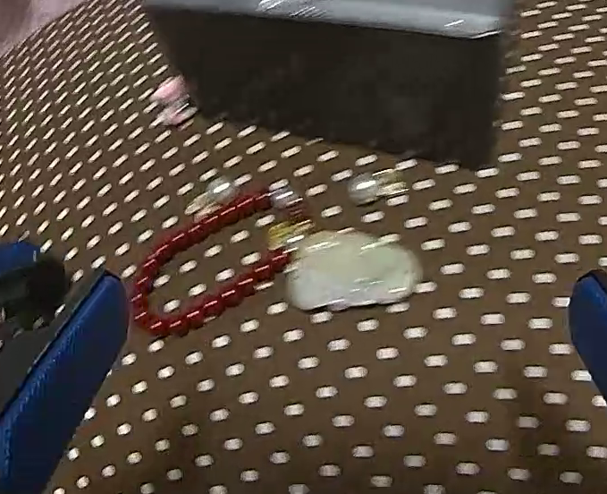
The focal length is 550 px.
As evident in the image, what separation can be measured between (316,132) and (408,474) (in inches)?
5.51

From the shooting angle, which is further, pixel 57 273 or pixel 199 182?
pixel 199 182

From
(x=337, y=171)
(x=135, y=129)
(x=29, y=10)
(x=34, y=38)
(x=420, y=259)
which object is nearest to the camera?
(x=420, y=259)

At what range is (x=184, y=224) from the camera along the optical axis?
225mm

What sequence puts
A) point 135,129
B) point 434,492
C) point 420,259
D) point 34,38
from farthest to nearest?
point 34,38 → point 135,129 → point 420,259 → point 434,492

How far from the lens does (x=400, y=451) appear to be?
0.165 metres

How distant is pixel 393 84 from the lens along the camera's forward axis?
0.184 m

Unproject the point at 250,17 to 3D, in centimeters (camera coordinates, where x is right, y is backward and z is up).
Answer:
(-1.9, -18.1, 7.9)

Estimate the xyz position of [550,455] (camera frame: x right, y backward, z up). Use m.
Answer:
(0.073, -0.152, -0.069)

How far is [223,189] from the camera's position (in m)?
0.220

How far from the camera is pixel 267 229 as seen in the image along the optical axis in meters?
0.216

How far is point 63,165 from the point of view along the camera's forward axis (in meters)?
0.258

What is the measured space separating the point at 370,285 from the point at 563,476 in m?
0.091

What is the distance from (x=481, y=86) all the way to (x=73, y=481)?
20.0cm

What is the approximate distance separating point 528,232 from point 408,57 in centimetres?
7.8

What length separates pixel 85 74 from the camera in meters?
0.293

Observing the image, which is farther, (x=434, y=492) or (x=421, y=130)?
(x=421, y=130)

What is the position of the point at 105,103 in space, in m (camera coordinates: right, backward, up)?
(-0.107, -0.275, 0.072)

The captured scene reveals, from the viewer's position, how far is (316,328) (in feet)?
0.629

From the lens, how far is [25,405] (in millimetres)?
74

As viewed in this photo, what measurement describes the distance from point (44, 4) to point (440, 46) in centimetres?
113.4

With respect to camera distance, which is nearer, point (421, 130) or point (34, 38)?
point (421, 130)

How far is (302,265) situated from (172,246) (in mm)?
56
